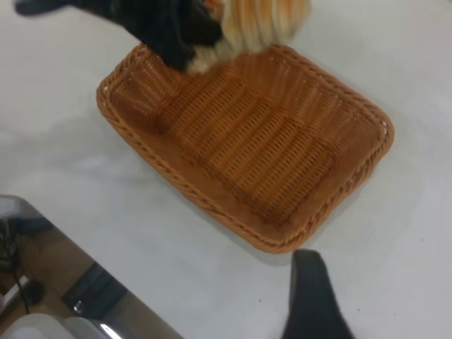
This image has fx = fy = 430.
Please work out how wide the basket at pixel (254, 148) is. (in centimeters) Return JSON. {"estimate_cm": 29.7}
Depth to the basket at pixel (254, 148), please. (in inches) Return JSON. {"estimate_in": 21.4}
